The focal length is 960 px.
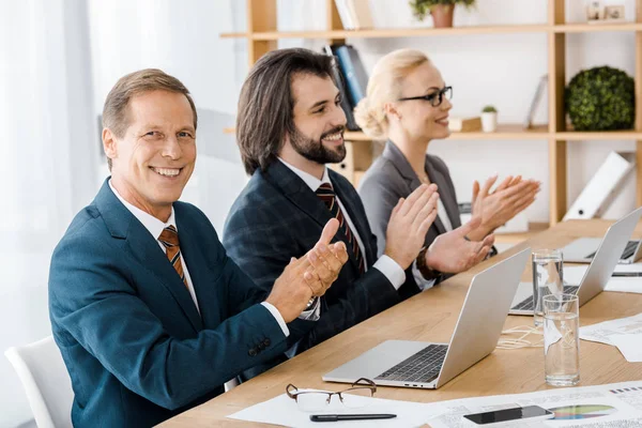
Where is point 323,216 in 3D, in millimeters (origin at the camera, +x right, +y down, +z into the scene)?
(7, 7, 2613)

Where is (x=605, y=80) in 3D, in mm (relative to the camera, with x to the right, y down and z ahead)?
(1235, -579, 4188)

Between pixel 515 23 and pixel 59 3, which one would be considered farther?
pixel 515 23

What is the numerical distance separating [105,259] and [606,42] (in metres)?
3.19

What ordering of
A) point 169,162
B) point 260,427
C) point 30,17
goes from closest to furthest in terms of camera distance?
1. point 260,427
2. point 169,162
3. point 30,17

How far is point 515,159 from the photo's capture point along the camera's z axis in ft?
15.3

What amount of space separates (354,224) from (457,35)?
2.08 meters

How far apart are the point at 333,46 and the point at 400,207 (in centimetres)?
208

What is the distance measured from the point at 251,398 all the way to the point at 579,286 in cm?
99

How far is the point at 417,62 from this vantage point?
3447 millimetres

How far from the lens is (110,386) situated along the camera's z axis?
1873 mm

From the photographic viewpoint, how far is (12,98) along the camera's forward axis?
3.20 meters

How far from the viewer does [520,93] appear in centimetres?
459

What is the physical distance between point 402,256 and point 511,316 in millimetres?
372

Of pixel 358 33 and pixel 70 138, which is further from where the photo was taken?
pixel 358 33

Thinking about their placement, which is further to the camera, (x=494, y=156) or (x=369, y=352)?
(x=494, y=156)

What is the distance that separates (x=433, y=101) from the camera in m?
3.42

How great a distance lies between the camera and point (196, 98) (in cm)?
441

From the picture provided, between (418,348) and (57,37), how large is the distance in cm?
200

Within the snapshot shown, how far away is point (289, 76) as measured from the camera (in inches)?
105

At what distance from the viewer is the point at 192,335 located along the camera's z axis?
6.59ft

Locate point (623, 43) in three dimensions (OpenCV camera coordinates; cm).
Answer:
(137, -78, 438)

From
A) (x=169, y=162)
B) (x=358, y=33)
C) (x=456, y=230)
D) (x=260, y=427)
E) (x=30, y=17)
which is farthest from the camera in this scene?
(x=358, y=33)
